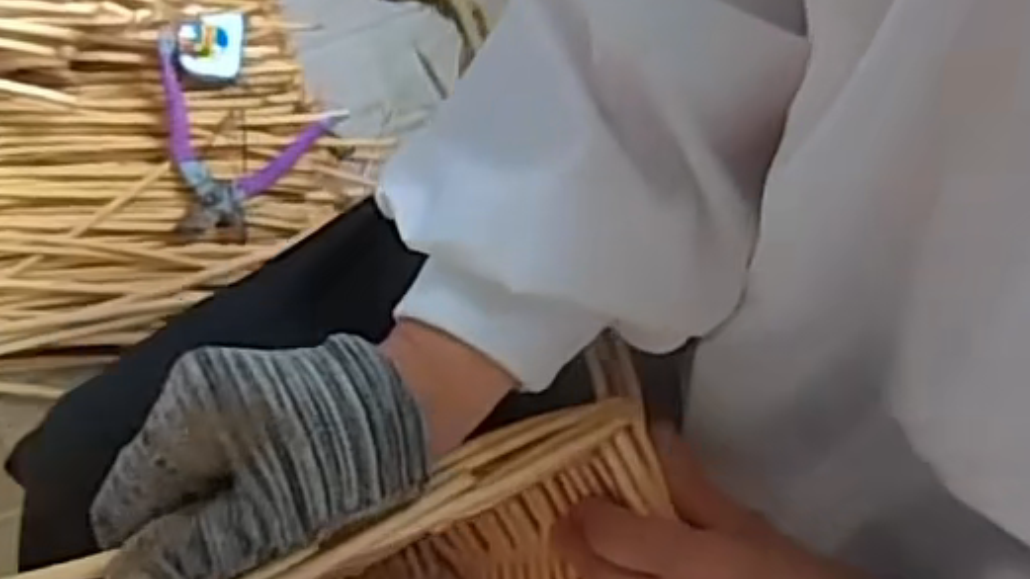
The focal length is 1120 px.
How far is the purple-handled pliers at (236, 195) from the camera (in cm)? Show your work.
Edge pixels: (179, 34), (179, 233)
True size across the view ≈ 15.3 cm
Apparent size = 233 − 34 = 199 px
Depth = focal length × true size / apparent size = 1120 × 15.3 / 199 = 86.1 cm
